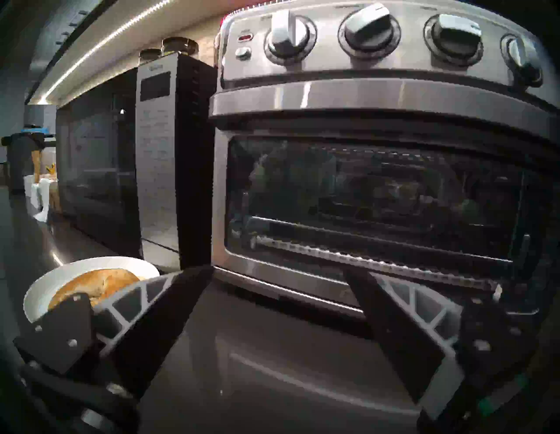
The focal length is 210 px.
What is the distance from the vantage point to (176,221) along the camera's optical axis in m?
0.264

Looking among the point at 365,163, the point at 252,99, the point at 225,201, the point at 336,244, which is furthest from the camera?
the point at 225,201

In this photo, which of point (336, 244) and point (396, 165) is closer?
point (396, 165)

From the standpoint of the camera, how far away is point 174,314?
8.0cm

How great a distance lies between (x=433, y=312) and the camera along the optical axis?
65mm

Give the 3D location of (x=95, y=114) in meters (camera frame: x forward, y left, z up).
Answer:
(0.315, 0.319, 0.170)

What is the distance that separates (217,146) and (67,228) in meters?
0.522

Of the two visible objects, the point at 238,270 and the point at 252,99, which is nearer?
the point at 252,99

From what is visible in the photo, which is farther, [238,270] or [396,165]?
[238,270]

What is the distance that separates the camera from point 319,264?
21.1 cm

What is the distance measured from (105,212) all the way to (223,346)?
0.330 meters

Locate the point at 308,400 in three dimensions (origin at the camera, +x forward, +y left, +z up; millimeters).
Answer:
(151, -26, -155)

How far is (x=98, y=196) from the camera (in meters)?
0.354

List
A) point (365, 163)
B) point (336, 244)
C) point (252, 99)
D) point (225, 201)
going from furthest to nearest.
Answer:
1. point (225, 201)
2. point (336, 244)
3. point (365, 163)
4. point (252, 99)

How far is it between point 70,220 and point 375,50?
69.6cm

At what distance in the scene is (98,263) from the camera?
11.57 inches

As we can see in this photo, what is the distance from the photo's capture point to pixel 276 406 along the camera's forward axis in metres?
0.145

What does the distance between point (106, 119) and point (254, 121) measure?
283 mm

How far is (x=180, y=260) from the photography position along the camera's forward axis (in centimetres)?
27.6

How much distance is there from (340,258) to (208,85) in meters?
0.264

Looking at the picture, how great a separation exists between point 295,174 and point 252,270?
115 mm

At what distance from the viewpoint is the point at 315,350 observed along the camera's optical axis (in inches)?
8.04

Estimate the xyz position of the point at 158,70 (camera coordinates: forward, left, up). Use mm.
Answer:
(233, 147, 174)
